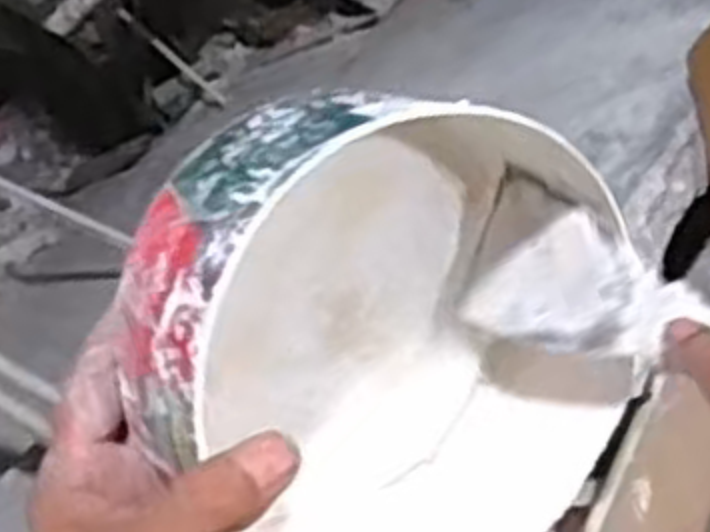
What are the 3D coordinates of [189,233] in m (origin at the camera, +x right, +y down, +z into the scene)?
(-0.054, -0.011, 0.442)

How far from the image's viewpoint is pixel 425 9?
1.794 metres

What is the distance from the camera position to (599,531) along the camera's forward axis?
1.114m

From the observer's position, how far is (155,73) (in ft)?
8.022

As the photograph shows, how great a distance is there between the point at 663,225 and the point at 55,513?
2.556ft

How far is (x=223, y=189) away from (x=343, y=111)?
48 millimetres

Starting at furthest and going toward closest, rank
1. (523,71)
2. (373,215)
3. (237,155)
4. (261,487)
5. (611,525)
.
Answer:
(523,71), (611,525), (373,215), (237,155), (261,487)

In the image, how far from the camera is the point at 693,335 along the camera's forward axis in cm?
42.9

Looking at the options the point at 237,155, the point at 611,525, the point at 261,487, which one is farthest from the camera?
the point at 611,525

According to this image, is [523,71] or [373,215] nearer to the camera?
[373,215]

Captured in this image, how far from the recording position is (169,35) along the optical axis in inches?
95.28

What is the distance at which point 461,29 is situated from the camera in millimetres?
1631

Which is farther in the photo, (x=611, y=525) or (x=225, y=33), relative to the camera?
(x=225, y=33)

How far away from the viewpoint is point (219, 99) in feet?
7.690

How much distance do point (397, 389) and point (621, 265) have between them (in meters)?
0.109

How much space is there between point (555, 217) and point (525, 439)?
9.3 cm

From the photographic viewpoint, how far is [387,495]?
527 mm

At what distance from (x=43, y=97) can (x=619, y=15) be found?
157.0 cm

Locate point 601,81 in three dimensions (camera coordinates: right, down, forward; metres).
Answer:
(0.243, -0.183, 1.319)

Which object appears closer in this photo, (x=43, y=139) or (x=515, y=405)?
(x=515, y=405)

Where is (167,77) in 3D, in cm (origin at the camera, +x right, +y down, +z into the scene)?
(-33.3, -33.5, 242.9)

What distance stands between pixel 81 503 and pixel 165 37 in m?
2.047

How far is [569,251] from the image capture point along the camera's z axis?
1.609ft
